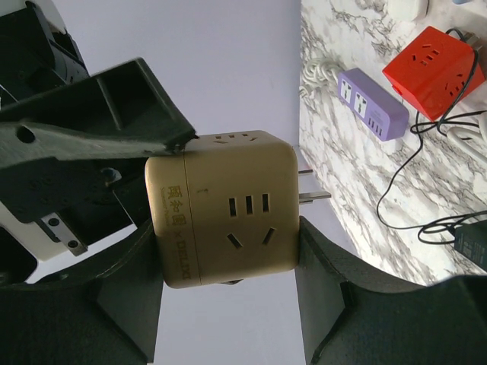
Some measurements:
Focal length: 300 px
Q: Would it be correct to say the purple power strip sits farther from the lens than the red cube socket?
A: Yes
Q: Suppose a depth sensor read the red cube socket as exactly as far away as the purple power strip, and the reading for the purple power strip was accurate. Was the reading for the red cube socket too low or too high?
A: Too high
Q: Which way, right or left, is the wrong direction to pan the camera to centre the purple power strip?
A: Left
